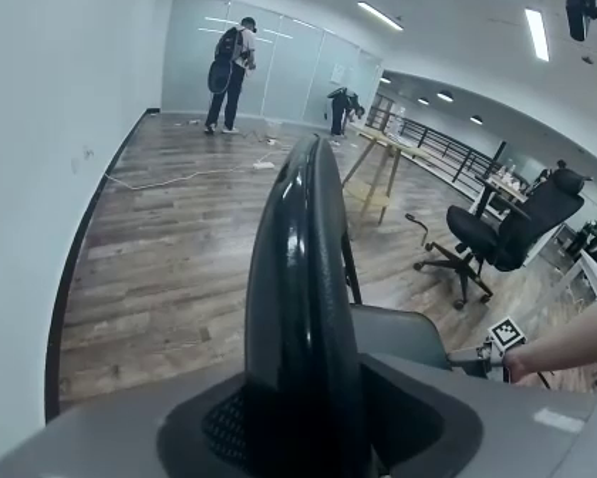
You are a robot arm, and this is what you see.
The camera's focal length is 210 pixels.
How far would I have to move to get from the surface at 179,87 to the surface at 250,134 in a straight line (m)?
2.028 metres
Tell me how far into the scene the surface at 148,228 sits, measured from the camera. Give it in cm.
116.5 centimetres
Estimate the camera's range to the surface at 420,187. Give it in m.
3.206 metres
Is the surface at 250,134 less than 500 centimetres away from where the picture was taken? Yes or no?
Yes
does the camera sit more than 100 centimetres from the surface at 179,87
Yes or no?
Yes
